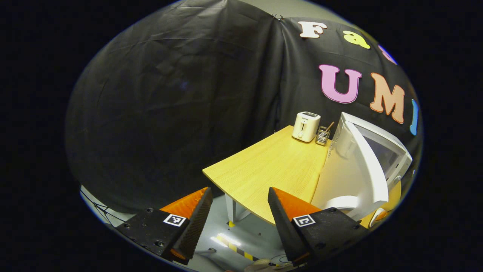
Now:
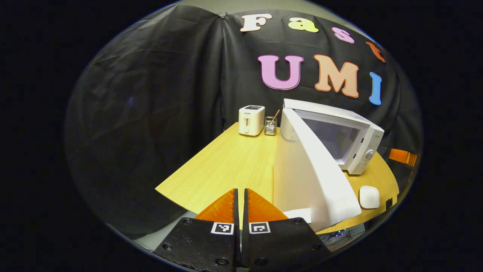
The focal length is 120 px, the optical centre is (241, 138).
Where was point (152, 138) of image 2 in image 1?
[209, 123]
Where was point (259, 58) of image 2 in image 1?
[320, 66]
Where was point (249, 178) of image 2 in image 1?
[297, 178]
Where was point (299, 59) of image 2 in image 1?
[358, 74]
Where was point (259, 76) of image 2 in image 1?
[319, 84]
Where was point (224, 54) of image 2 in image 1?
[286, 57]
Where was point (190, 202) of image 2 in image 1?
[236, 190]
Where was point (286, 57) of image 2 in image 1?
[346, 70]
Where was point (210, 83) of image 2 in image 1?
[271, 83]
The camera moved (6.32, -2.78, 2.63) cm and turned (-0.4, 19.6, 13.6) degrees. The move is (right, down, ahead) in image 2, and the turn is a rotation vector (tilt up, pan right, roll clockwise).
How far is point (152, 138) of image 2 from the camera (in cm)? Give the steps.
In image 1: (209, 123)
Lens distortion: too large to triangulate
Depth by eye ≈ 44.2 cm
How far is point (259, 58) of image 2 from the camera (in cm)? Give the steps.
In image 1: (320, 66)
Lens distortion: too large to triangulate
Depth by eye ≈ 68.5 cm
